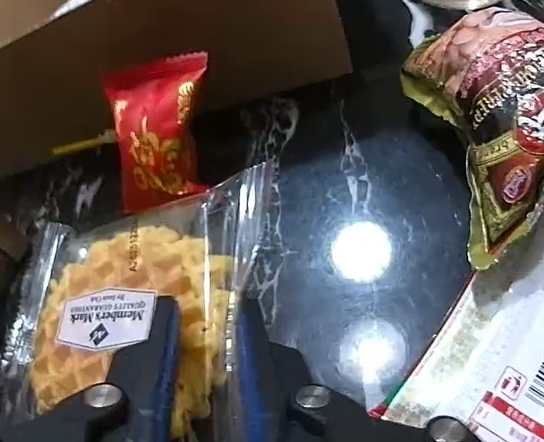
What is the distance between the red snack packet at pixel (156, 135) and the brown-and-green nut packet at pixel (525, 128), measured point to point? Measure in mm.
The vector from the red snack packet at pixel (156, 135) to the brown-and-green nut packet at pixel (525, 128) has a length of 134 millimeters.
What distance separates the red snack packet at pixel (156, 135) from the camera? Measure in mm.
Looking through the camera, the red snack packet at pixel (156, 135) is about 168 millimeters away.
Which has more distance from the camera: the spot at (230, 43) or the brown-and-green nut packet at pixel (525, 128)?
Looking at the brown-and-green nut packet at pixel (525, 128) and the spot at (230, 43), the one further back is the spot at (230, 43).
